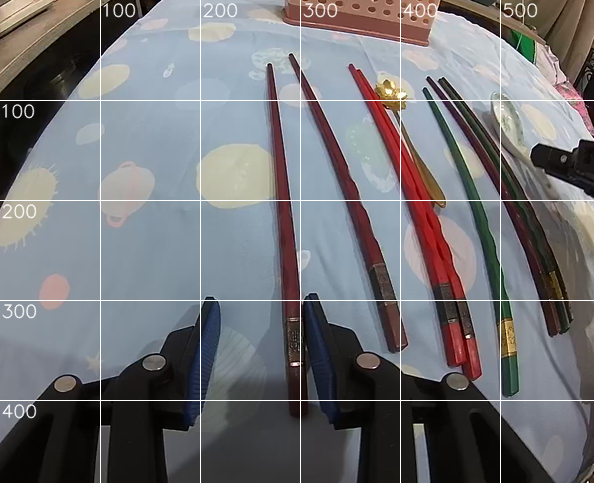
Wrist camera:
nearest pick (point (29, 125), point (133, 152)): point (133, 152)
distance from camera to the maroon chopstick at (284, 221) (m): 0.146
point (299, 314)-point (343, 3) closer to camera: point (299, 314)
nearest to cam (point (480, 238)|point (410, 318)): point (410, 318)
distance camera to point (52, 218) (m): 0.133
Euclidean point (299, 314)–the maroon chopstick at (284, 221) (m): 0.046
